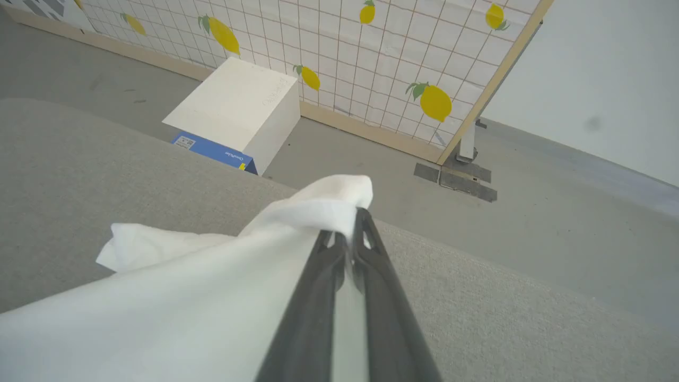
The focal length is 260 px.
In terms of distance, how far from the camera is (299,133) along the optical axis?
2.766ft

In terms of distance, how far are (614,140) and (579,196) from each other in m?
0.187

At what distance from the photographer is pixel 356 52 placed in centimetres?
61.5

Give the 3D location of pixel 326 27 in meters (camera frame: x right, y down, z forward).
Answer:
(-0.031, -0.371, 0.593)

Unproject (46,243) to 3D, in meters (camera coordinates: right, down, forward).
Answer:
(-0.287, 0.052, 0.241)

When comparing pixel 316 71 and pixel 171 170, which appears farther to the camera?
pixel 316 71

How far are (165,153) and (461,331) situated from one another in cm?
38.6

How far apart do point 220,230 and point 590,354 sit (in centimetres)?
38.9

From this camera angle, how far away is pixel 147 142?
1.084 ft

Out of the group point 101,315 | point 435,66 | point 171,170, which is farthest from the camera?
point 435,66

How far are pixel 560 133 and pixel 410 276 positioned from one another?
830 millimetres

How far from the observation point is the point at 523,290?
0.278 meters

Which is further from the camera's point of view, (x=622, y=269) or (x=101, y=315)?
(x=622, y=269)

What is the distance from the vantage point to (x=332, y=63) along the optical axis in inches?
26.03

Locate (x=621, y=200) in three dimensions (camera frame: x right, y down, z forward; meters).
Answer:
(0.921, 0.033, 0.818)

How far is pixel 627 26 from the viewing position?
52.6 centimetres

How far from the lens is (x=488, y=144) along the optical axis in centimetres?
88.3

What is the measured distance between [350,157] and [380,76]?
0.826ft

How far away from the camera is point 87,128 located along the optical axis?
1.100ft

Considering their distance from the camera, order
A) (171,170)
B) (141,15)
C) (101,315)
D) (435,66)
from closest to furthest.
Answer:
(101,315)
(171,170)
(435,66)
(141,15)

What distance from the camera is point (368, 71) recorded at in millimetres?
644

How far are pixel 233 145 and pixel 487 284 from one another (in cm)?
55.4
